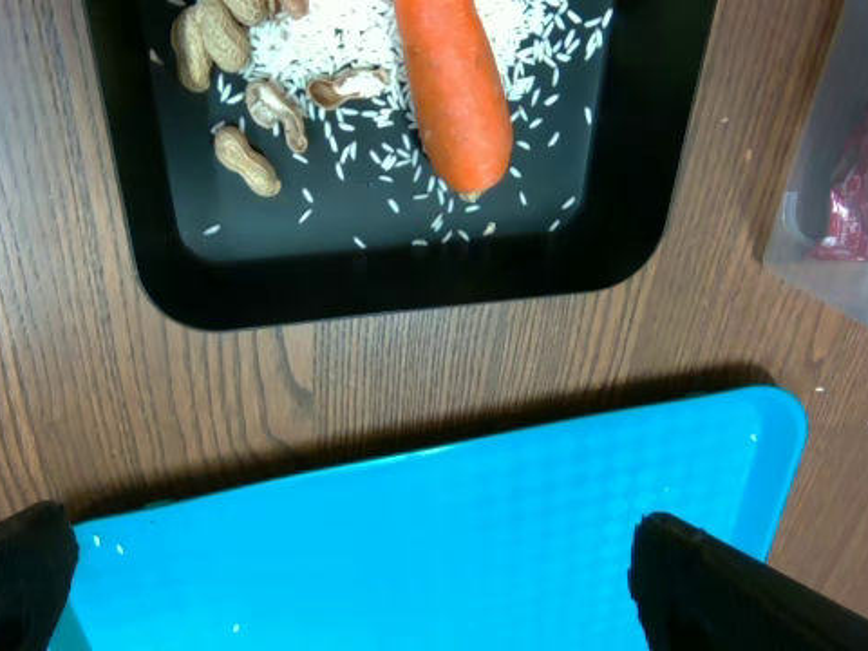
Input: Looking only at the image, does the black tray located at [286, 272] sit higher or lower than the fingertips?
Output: In the image, the black tray located at [286, 272] appears higher than the fingertips.
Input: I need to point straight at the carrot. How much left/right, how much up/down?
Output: Shift it 3.2 cm right and 6.1 cm up.
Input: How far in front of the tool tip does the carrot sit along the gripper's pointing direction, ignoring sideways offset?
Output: 13.2 cm along the approach axis.
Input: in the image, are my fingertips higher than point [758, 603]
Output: Yes.
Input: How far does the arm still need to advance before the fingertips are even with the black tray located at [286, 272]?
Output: That'd be 14.5 cm.
